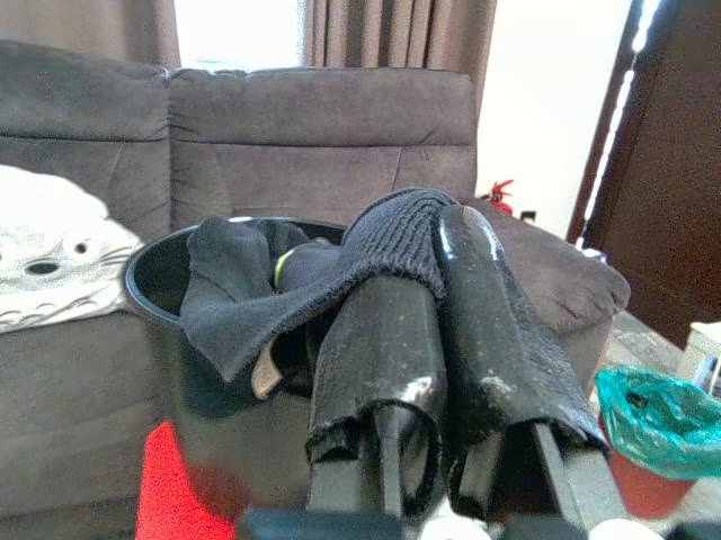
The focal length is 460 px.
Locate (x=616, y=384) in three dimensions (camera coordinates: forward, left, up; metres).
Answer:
(1.076, -0.602, -0.289)

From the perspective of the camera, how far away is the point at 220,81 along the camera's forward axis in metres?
1.135

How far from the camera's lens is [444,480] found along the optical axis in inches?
2.68

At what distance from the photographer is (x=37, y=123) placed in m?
0.992

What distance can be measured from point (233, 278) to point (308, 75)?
1042 millimetres

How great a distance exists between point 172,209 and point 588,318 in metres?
0.954

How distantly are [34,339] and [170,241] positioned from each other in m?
0.421

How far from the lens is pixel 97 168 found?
3.374 ft

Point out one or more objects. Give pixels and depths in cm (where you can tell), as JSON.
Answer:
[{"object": "bucket", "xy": [169, 280]}, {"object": "teal bag", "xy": [660, 411], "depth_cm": 108.1}, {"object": "dark knitted cloth", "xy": [390, 242], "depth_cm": 7.4}]

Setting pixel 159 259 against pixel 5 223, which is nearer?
pixel 159 259

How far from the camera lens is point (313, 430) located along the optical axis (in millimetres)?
64

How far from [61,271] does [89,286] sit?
0.166 ft

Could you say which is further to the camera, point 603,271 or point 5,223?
point 603,271

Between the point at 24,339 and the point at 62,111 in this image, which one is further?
the point at 62,111

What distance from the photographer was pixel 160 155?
1.098m

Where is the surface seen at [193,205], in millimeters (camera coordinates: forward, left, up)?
(1103, 407, 138)

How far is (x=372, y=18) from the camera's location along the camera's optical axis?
4.286ft

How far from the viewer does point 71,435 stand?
2.263ft
